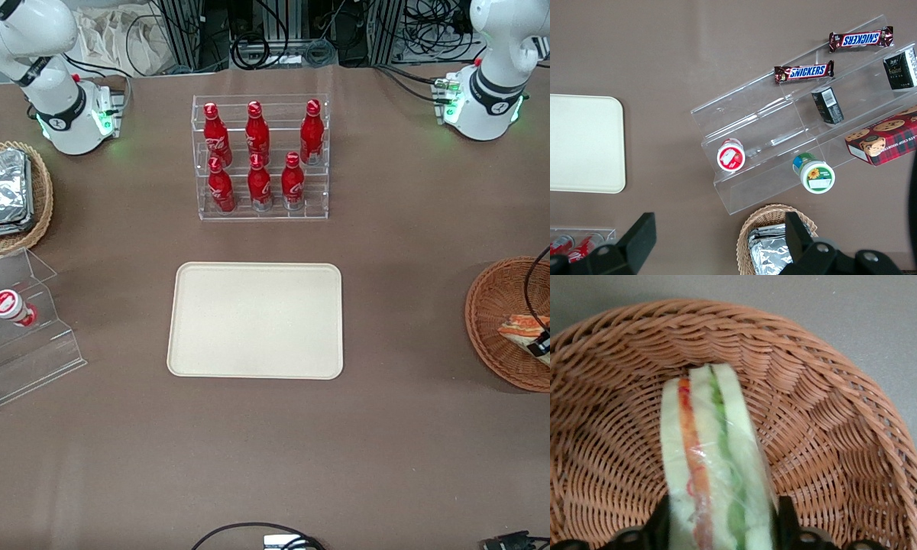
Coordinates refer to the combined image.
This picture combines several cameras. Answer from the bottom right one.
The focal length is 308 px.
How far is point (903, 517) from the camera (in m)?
0.18
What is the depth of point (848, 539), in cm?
22.3
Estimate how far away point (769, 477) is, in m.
0.16
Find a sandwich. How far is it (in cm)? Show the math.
Pixel: (714, 478)
Edge pixels: (667, 484), (770, 478)
Apparent span = sqrt((770 - 667)^2 + (484 - 478)^2) = 103 px
Actual span ≈ 5.0 cm
Depth = focal length * actual span / apparent span = 308 * 5.0 / 103 = 15.0 cm
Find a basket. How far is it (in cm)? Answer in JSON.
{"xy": [837, 431], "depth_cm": 20.1}
